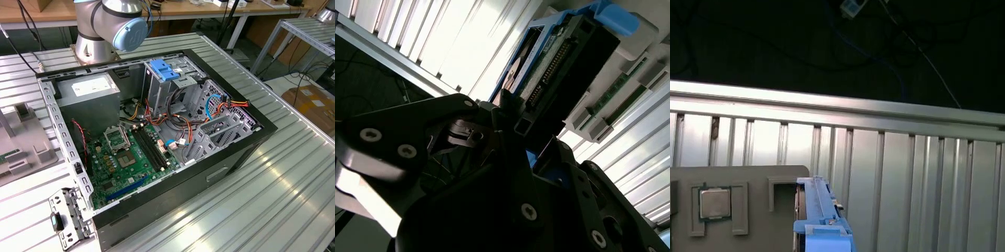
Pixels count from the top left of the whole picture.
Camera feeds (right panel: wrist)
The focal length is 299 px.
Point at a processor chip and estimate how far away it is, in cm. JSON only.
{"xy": [715, 202], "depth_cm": 32.8}
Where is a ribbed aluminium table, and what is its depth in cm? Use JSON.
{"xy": [925, 226], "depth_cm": 37.1}
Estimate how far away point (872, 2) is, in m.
1.236
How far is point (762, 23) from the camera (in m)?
1.181
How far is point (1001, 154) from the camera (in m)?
0.382
